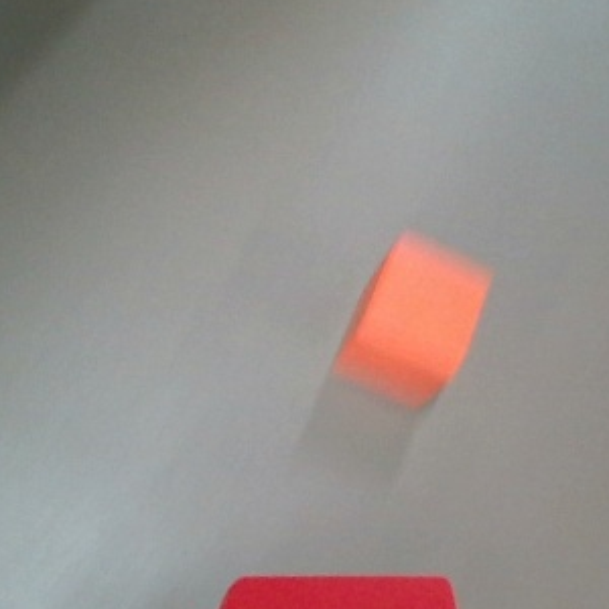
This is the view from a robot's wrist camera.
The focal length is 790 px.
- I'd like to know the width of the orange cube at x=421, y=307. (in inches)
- 2.1 in
